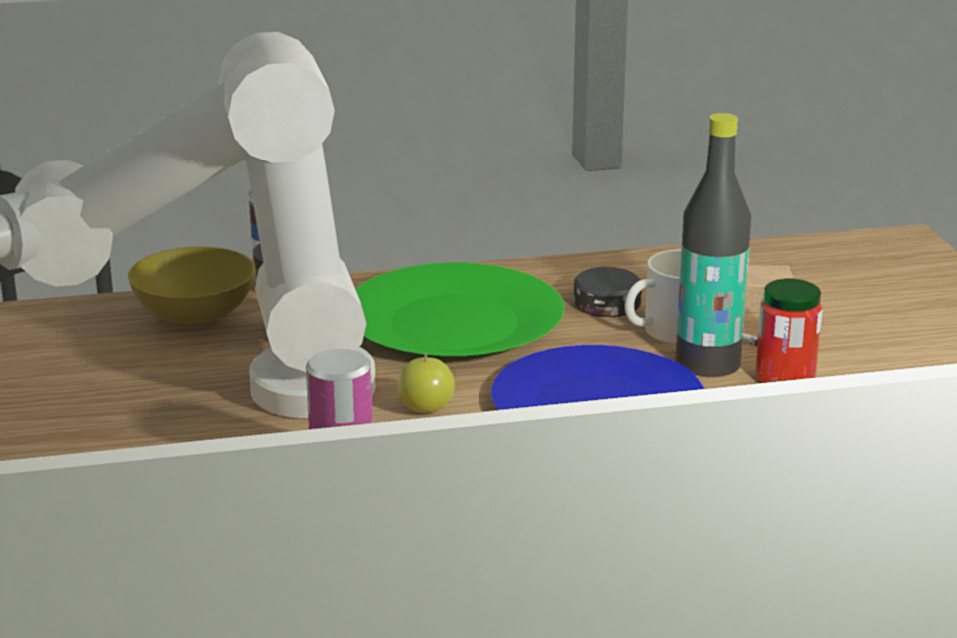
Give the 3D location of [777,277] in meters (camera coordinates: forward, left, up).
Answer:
(2.138, -0.373, 0.052)

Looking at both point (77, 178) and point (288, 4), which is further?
point (288, 4)

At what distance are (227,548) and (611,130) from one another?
3258 mm

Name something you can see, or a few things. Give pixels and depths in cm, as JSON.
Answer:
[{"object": "jar", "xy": [789, 331], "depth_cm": 190.5}, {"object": "bowl", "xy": [192, 280], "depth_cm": 217.5}]

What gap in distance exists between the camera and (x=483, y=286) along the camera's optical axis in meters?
2.180

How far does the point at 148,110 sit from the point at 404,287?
118.93 inches

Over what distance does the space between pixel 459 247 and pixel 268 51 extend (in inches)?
91.77

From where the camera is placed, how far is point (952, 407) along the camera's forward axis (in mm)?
1454

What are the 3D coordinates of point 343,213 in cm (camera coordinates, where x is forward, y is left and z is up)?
(427.2, 33.7, 26.2)

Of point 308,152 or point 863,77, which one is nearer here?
point 308,152

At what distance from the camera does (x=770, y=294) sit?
1.908m

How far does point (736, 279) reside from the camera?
192.9 centimetres

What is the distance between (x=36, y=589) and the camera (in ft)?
4.409

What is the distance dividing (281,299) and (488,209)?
8.190ft

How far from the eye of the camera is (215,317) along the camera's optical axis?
208.1 cm

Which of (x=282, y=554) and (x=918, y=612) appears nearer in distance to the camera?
(x=282, y=554)

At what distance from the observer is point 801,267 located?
2.259m

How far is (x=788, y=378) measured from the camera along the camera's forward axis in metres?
1.929
